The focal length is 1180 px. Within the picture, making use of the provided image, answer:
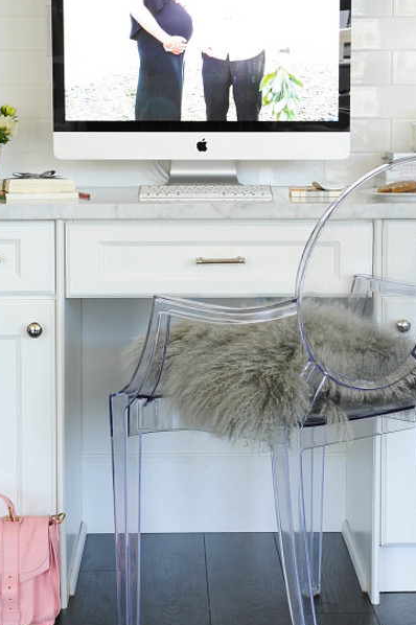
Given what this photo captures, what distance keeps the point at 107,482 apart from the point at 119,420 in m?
0.76

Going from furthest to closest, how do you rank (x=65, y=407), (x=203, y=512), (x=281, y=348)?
(x=203, y=512) > (x=65, y=407) > (x=281, y=348)

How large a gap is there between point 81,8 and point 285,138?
0.58 meters

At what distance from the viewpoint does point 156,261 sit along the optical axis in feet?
8.17

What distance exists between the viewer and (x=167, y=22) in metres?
2.82

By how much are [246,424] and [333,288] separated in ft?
1.50

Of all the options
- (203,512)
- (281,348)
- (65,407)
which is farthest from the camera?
(203,512)

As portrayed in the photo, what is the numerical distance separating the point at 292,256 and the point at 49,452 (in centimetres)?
67

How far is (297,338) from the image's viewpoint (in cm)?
220

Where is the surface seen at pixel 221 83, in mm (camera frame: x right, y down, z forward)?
(32, -559, 2851)

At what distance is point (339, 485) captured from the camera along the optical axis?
3.03 meters

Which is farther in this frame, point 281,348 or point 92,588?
point 92,588

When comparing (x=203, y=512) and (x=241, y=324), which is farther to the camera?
(x=203, y=512)

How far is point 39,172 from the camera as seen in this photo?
2.96m

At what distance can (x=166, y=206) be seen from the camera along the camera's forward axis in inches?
96.9

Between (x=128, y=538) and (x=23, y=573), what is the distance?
231 millimetres

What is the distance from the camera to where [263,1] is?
2.82 meters

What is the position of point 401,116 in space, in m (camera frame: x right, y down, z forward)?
(0.49, -0.50, 2.98)

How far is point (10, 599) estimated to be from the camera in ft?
7.87

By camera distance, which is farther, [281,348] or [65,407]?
[65,407]

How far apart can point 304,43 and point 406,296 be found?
0.96m

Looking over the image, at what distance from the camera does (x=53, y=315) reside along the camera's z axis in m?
2.49

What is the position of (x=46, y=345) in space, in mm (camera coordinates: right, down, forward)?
(-342, 70, 2499)
